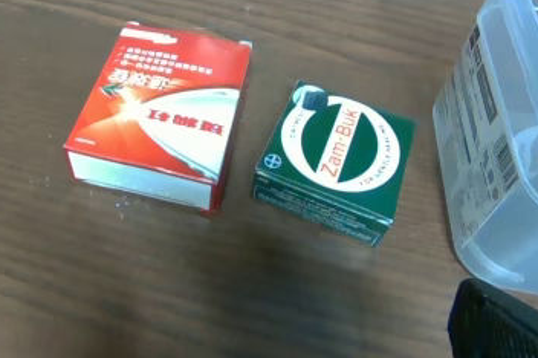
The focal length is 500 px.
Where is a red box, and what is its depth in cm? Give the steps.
Location: (147, 144)
Endpoints: (91, 94), (233, 128)
Apparent span = sqrt((233 - 91)^2 + (128 - 94)^2) = 146 px
Actual span ≈ 7.0 cm
Depth = focal length * actual span / apparent span = 500 * 7.0 / 146 = 24.0 cm
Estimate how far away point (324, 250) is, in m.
0.228
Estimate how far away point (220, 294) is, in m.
0.213
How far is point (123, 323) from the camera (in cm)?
20.4
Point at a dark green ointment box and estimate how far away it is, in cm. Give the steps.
Location: (333, 156)
Endpoints: (272, 135), (399, 186)
Apparent span = sqrt((399 - 272)^2 + (186 - 135)^2) = 137 px
Actual span ≈ 6.1 cm
Depth = focal length * actual span / apparent span = 500 * 6.1 / 137 = 22.3 cm
